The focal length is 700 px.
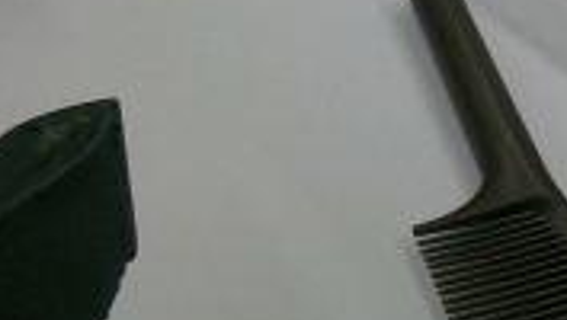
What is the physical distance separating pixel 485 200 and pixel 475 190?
0.013m

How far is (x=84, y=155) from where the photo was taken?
0.257ft

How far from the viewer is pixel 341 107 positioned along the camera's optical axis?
0.242 metres

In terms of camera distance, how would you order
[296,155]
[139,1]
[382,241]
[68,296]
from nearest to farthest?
[68,296], [382,241], [296,155], [139,1]

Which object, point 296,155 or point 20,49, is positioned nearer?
point 296,155

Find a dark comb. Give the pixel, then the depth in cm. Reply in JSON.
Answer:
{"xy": [523, 241], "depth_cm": 18.7}

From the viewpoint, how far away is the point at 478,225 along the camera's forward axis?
19.5 cm

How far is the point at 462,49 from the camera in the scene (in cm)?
22.9

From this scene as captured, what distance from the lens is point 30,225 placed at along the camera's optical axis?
7.0cm

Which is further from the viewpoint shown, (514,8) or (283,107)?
(514,8)

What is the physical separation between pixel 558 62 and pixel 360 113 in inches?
3.10

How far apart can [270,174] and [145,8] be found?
10.3 centimetres

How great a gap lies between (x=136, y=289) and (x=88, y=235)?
13.0 centimetres

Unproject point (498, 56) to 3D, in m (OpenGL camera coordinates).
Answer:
(0.080, 0.039, -0.251)

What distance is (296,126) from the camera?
0.238 metres

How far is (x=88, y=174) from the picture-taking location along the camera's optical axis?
0.079 meters

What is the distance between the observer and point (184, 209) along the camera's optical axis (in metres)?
0.222

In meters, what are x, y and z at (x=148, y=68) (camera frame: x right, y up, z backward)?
(-0.048, 0.034, -0.264)
